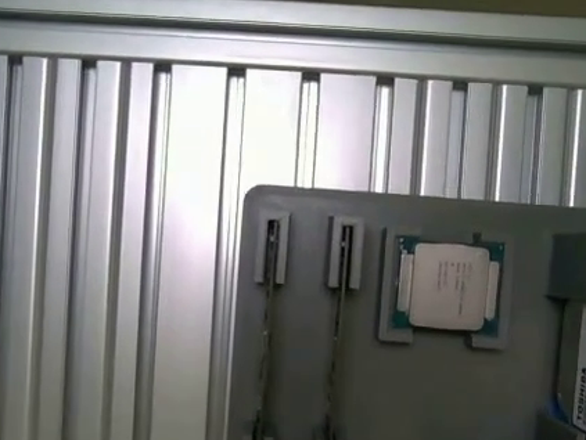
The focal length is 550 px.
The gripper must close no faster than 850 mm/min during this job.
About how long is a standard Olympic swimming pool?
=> 50 metres
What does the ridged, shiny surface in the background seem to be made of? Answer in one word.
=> Metal
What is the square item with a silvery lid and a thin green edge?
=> It is a computer processor.
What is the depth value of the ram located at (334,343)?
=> 28.1 centimetres
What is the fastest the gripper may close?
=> 850 mm/min
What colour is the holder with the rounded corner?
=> The holder is dark grey.
